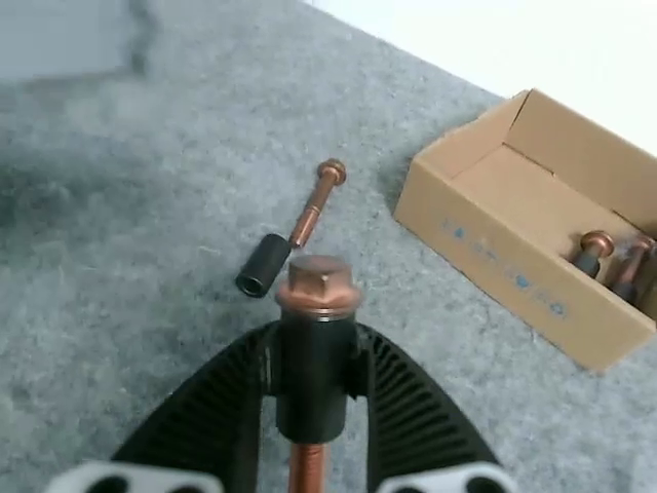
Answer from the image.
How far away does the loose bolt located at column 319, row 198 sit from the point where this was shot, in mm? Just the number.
289
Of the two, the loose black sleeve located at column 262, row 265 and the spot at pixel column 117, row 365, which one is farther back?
loose black sleeve located at column 262, row 265
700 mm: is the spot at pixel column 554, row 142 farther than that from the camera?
nope
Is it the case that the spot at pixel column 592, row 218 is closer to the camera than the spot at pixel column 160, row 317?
nope
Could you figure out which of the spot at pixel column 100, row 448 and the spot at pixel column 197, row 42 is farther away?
spot at pixel column 197, row 42
